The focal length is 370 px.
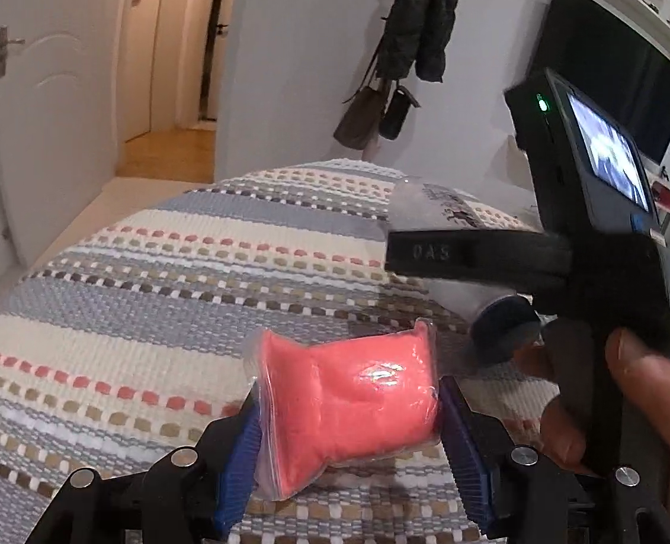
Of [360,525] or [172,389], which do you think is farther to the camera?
[172,389]

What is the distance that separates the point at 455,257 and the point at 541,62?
1765mm

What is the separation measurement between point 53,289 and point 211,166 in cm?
225.8

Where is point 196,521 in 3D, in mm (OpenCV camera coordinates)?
(-30, 51, 59)

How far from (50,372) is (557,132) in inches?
10.09

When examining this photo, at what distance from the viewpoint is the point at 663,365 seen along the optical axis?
0.07m

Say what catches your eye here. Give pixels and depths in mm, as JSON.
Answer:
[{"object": "striped cloth table", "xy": [149, 295], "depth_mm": 198}]

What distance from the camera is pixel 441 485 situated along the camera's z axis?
0.14 m

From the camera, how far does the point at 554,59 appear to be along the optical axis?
1.27m

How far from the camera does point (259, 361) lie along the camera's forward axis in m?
0.11

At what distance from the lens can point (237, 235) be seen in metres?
0.26

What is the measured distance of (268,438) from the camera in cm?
10.6

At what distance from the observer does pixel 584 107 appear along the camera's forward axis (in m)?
0.13

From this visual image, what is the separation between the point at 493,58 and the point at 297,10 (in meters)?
0.91

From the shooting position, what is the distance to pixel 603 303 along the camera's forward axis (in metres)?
0.09

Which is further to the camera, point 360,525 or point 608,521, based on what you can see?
point 360,525

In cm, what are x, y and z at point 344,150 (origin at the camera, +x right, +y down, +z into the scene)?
(4.1, -58.2, 168.1)

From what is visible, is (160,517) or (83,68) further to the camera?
(83,68)
